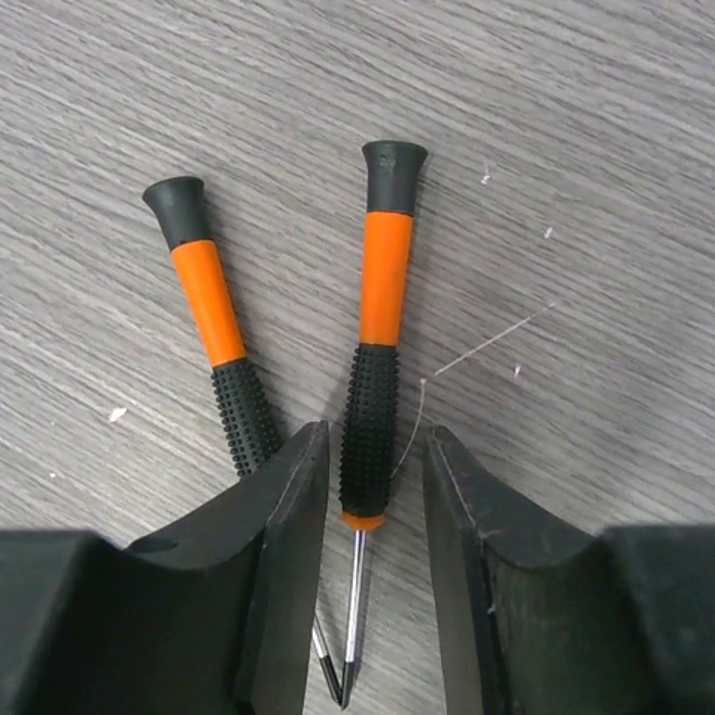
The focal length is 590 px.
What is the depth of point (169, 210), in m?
0.148
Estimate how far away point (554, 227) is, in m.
0.143
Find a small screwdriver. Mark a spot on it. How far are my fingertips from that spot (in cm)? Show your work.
Where the fingertips would meet: at (373, 434), depth ≈ 14.9 cm
Small screwdriver: at (395, 163), depth ≈ 13.8 cm
Ahead = object depth - fingertip depth = 13.8 - 14.9 = -1.1 cm
Right of the fingertips ≈ 0.5 cm
Down from the fingertips ≈ -6.5 cm
Straight-line distance = sqrt(ahead^2 + right^2 + down^2) = sqrt((-1.1)^2 + 0.5^2 + (-6.5)^2) = 6.6 cm
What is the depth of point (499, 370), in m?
0.147
